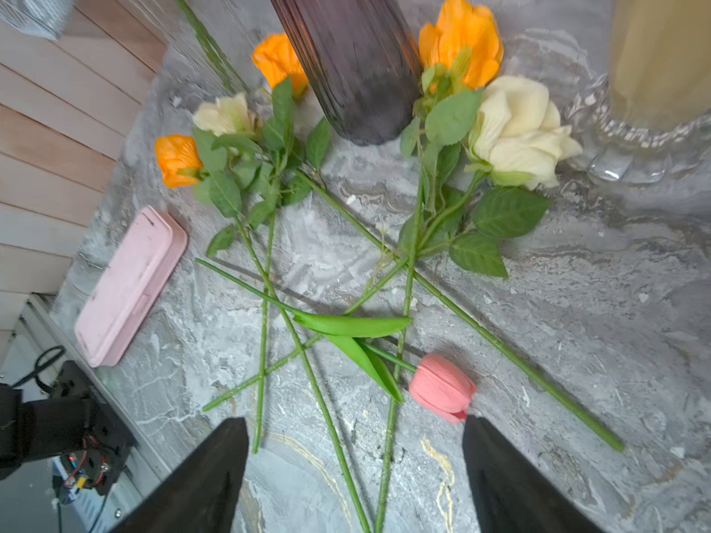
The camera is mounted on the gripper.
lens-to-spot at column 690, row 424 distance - 18 cm.
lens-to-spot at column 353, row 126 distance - 28 cm.
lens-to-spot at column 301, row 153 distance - 34 cm.
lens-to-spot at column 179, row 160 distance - 37 cm.
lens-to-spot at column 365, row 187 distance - 31 cm.
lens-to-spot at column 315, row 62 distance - 23 cm.
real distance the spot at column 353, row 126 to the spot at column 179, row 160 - 23 cm.
